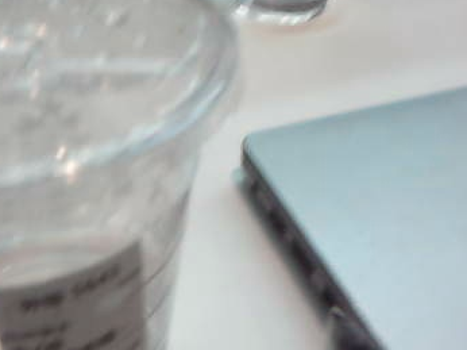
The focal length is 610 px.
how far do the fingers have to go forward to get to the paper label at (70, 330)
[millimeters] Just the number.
22

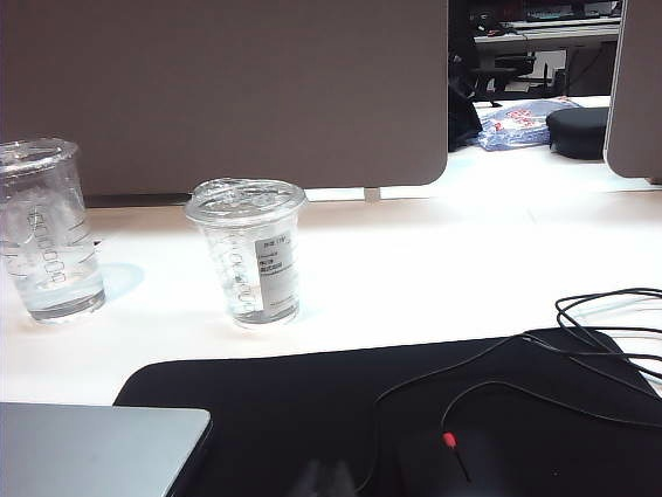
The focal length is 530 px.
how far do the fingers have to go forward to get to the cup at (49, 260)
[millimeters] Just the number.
323

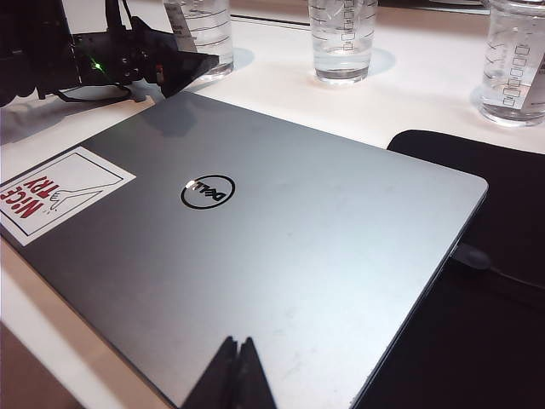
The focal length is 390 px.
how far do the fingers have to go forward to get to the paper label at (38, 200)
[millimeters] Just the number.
187

